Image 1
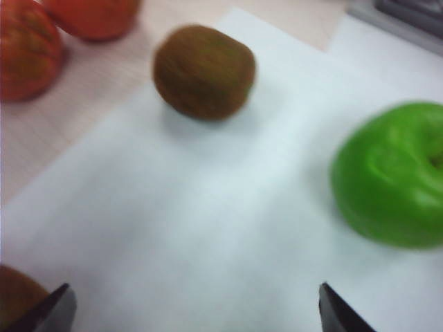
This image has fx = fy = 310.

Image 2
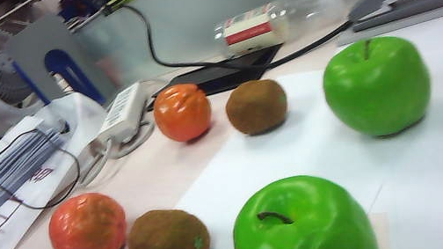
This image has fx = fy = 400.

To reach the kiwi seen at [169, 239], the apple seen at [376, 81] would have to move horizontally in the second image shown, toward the left.
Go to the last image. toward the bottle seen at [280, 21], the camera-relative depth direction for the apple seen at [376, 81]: farther
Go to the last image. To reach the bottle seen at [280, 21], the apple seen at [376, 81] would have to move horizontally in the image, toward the left.
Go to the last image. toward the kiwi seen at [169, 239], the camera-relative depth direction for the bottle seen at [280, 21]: closer
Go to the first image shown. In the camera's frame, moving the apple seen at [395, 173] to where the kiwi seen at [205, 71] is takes 8.8 centimetres to the left, 6.1 centimetres up and 4.9 centimetres forward.
